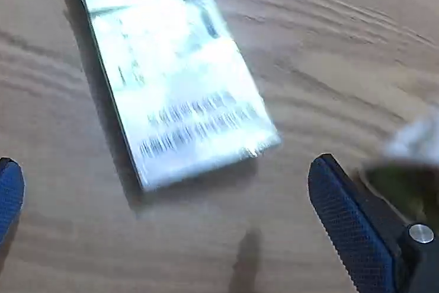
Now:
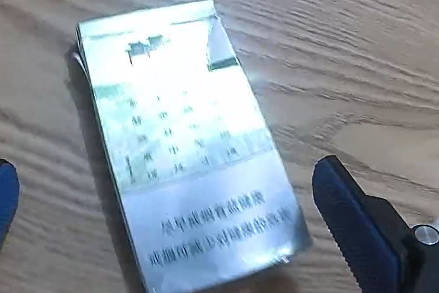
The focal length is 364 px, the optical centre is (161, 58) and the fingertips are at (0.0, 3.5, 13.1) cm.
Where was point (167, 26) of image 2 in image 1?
out of view
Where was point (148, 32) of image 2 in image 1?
out of view
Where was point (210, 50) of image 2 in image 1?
out of view
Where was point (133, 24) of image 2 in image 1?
out of view
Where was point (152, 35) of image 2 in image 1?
out of view
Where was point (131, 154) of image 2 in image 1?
[122, 62]
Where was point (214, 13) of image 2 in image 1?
out of view
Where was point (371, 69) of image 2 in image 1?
[329, 7]
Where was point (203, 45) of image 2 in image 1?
out of view
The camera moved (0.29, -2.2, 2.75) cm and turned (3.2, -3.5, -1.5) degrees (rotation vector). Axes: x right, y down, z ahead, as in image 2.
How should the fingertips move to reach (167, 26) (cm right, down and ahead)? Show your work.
Match in image 1: out of view, so can't triangulate
Depth ≈ 13.9 cm
Right of the camera = (x - centre x) * depth / focal length = (167 - 161) * 13.9 / 364 = 0.2 cm
Down from the camera = (y - centre y) * depth / focal length = (26 - 58) * 13.9 / 364 = -1.2 cm
Offset = (right, down, depth) - fingertips = (0.2, -1.2, 13.9) - (0.0, 3.5, 13.1) = (0.2, -4.7, 0.8) cm
Is that point where the fingertips would close? no
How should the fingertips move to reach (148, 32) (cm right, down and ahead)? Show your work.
Match in image 1: out of view, so can't triangulate
Depth ≈ 13.6 cm
Right of the camera = (x - centre x) * depth / focal length = (148 - 161) * 13.6 / 364 = -0.5 cm
Down from the camera = (y - centre y) * depth / focal length = (32 - 58) * 13.6 / 364 = -1.0 cm
Offset = (right, down, depth) - fingertips = (-0.5, -1.0, 13.6) - (0.0, 3.5, 13.1) = (-0.5, -4.5, 0.5) cm
Is that point where the fingertips would close? no
